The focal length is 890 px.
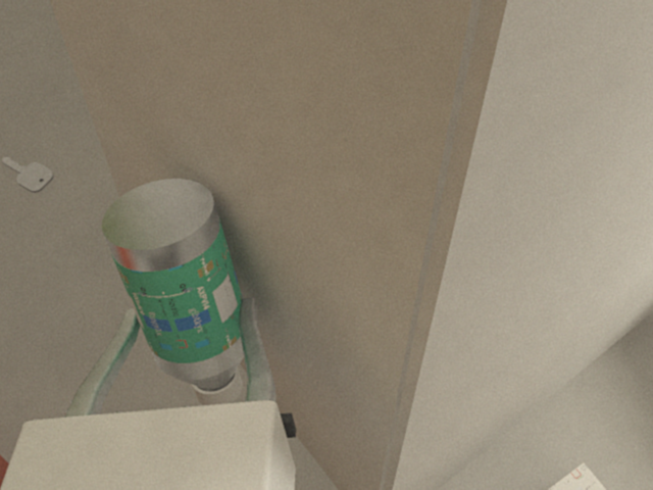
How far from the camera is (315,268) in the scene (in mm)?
414

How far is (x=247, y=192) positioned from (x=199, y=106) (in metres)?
0.05

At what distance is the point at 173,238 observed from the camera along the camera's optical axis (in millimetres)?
459

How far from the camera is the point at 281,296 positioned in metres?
0.49

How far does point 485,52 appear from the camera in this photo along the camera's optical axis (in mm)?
217

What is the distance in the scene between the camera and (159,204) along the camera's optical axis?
0.48m

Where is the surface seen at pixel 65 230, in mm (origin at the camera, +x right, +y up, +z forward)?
(-225, 13, 780)

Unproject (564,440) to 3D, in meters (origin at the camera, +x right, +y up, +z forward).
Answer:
(0.185, -0.152, 0.682)

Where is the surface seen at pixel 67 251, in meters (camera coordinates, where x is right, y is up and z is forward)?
(-0.220, -0.006, 0.769)

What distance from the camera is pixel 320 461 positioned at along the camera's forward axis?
0.66 metres

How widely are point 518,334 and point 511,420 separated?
0.712 ft

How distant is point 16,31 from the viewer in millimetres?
900

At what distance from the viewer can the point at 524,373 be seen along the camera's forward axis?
0.55 m

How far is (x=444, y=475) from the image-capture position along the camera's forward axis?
0.63 metres
